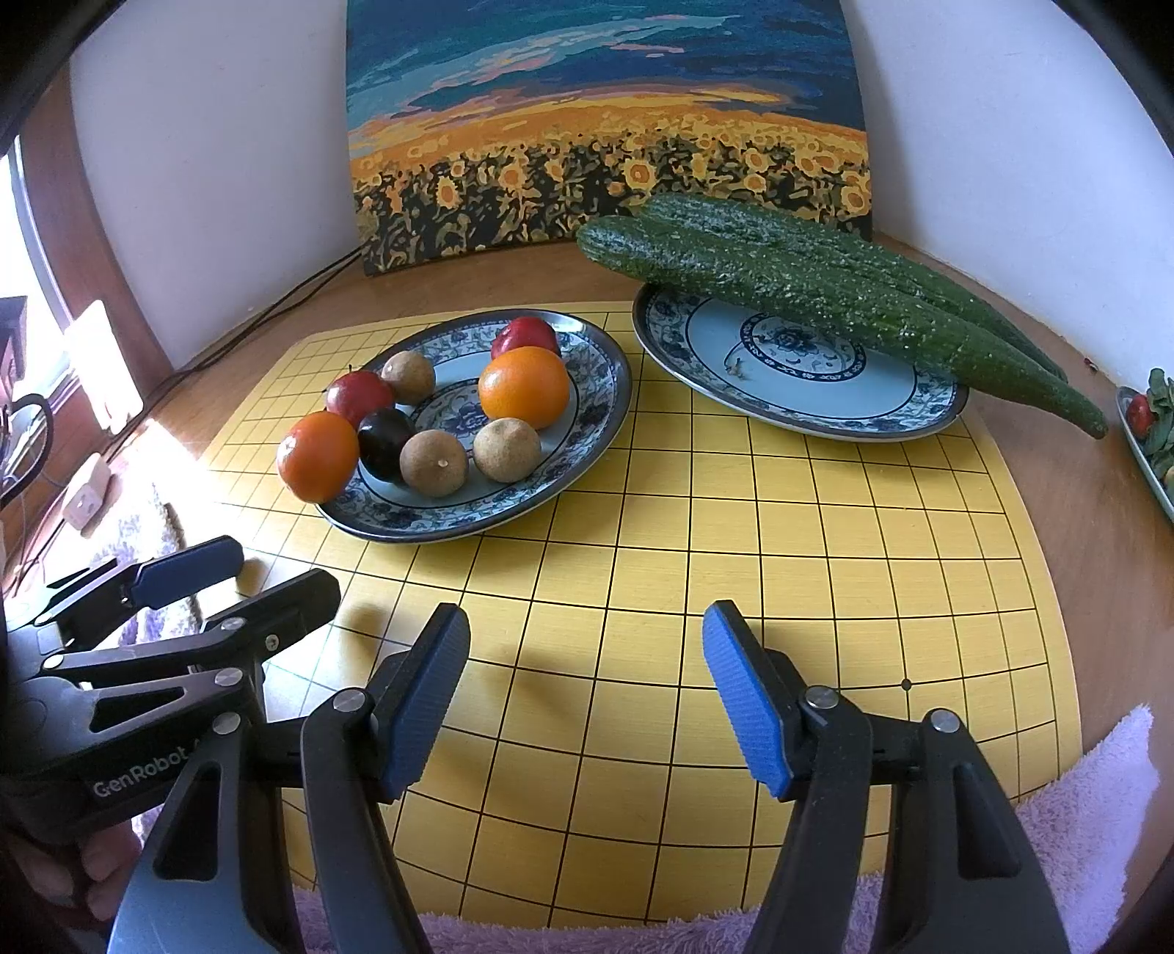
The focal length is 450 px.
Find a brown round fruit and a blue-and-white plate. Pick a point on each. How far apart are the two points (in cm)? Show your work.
Brown round fruit: at (434, 465), depth: about 14.8 cm
Blue-and-white plate: at (373, 508), depth: about 15.9 cm
Offset across the image: about 3.3 cm
Depth offset = 15.9 - 14.8 = 1.1 cm
Distance = sqrt(offset across the image^2 + depth offset^2) = sqrt(3.3^2 + 1.1^2) = 3.5 cm
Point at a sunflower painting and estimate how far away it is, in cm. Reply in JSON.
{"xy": [499, 120], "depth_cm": 29.0}
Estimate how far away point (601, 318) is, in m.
0.24
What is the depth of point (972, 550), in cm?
12.3
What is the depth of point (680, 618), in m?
0.13
